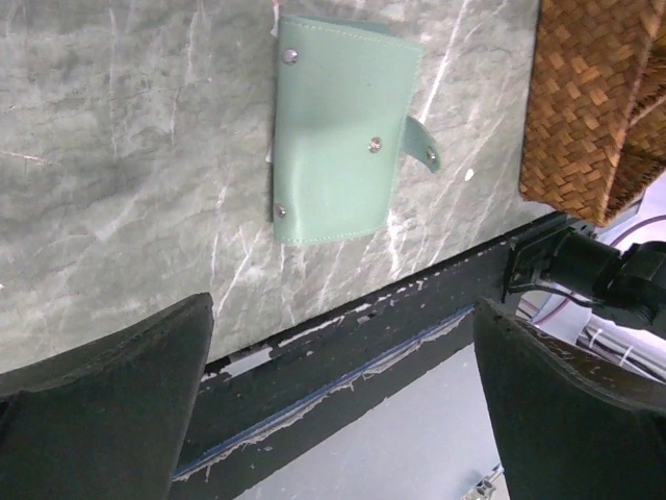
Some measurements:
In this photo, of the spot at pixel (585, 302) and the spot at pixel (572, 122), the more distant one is the spot at pixel (585, 302).
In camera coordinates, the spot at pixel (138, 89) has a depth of 17.8 centimeters.
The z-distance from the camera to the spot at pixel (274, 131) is 22.3 centimeters.
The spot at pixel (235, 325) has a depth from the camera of 26.0 centimeters.
